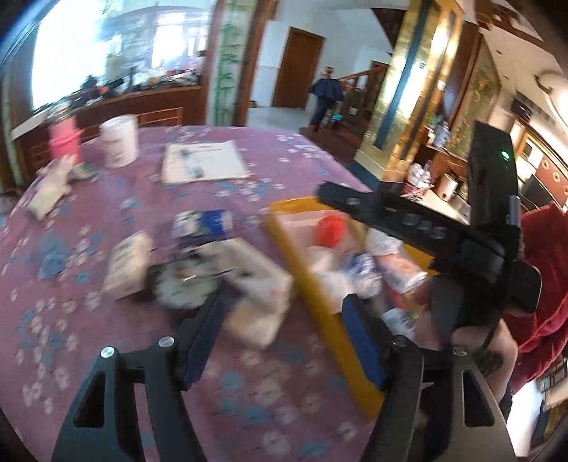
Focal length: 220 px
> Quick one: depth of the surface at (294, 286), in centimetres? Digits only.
26.5
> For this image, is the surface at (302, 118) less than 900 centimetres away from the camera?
yep
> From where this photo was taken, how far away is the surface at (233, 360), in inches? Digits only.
7.4
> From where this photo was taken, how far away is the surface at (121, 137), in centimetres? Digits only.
33.5
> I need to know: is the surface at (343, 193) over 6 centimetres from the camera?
yep
